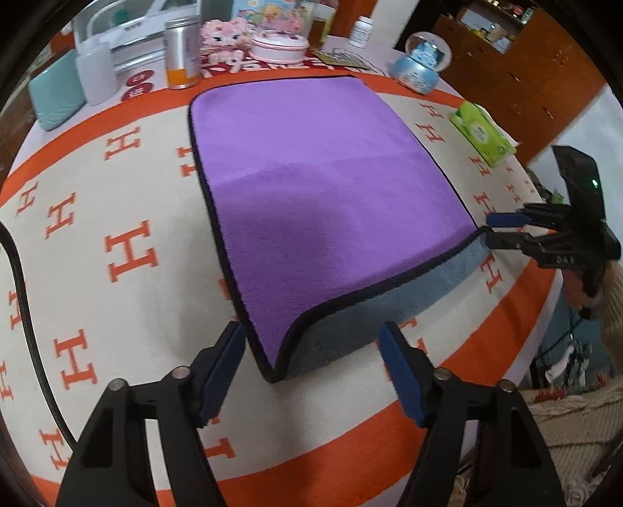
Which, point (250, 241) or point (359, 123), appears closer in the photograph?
point (250, 241)

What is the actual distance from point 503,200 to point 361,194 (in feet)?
1.05

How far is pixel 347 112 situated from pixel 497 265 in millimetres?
284

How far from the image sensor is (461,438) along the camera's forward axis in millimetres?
42

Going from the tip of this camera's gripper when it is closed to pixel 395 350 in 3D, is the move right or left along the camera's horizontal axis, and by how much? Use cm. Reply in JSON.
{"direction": "right", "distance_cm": 3.6}

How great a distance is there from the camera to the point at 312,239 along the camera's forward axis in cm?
18.9

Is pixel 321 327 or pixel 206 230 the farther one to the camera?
pixel 206 230

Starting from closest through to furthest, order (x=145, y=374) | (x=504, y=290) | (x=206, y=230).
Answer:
(x=145, y=374) < (x=206, y=230) < (x=504, y=290)

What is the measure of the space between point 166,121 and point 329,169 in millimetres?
202

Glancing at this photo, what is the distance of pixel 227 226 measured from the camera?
17.6cm

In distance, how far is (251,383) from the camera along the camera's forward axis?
0.477 feet

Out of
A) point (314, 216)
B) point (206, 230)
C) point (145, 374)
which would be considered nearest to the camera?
point (145, 374)

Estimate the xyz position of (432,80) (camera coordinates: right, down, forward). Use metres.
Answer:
(0.256, -0.386, 0.343)

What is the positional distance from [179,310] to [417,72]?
1.818 ft

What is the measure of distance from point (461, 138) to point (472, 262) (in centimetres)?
32.3

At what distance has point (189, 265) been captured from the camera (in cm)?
16.3

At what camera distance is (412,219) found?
22.6 centimetres

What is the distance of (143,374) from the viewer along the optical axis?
0.13 meters

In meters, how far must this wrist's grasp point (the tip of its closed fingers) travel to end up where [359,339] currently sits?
0.05

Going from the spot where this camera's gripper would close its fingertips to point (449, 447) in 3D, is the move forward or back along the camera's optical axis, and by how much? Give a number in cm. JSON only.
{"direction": "back", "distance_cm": 8.9}

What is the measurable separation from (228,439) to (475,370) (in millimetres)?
237

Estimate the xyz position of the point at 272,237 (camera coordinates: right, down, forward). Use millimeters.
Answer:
(-29, -20, 182)

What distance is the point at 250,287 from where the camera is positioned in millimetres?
165

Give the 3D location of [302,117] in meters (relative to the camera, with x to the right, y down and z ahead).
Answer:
(-0.009, -0.171, 0.242)

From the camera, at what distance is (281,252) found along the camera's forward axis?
179 mm

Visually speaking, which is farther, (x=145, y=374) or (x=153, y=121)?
(x=153, y=121)

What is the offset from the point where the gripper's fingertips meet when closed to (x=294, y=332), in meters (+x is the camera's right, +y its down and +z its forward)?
(-0.009, 0.006, 0.010)
